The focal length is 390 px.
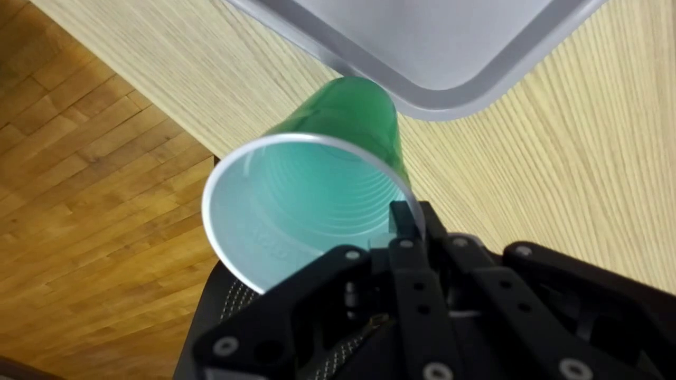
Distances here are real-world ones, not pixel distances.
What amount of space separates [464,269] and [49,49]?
129.5 cm

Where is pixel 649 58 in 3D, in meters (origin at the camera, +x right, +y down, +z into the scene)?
(0.233, -0.096, 0.292)

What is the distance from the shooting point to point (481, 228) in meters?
0.42

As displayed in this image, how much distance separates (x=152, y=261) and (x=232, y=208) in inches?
67.68

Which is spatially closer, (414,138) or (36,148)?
(414,138)

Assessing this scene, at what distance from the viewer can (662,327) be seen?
87 mm

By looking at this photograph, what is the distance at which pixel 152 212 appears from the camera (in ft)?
4.81

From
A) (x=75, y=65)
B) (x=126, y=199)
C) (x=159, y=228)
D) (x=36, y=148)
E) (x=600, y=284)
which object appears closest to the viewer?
(x=600, y=284)

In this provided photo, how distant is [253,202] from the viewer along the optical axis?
0.19 m

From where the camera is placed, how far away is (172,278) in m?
1.76

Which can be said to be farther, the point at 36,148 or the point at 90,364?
the point at 90,364

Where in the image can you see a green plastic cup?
(354, 111)

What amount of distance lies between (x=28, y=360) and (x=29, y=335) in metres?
0.36

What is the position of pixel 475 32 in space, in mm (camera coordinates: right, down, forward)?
(96, -109, 275)

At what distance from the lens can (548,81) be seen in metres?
0.30

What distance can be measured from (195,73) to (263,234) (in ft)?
0.57

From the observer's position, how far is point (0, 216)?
4.856 feet

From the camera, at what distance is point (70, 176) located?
1.34 meters
